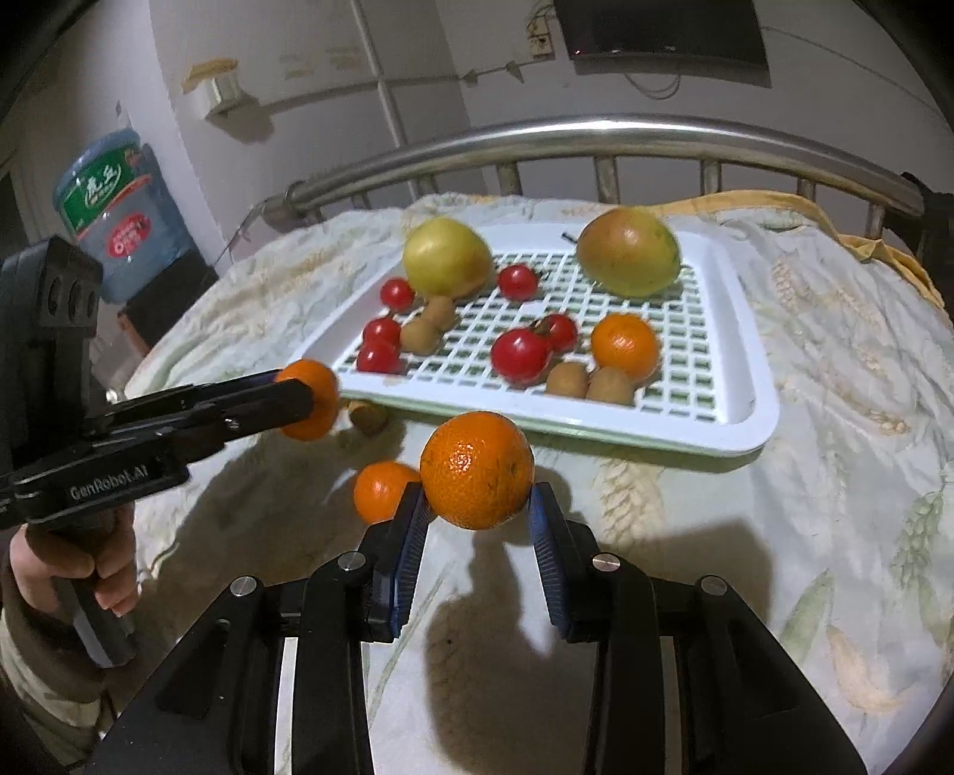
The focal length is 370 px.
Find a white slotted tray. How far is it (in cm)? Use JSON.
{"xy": [710, 399], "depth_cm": 17.6}
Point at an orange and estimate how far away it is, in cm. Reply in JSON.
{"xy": [478, 458], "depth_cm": 10.5}
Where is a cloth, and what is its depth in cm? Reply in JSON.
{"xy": [266, 512], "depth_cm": 19.5}
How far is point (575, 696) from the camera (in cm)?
10.1
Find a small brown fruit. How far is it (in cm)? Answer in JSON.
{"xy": [611, 386], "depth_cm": 16.9}
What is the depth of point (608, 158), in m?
0.375
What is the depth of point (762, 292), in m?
0.223
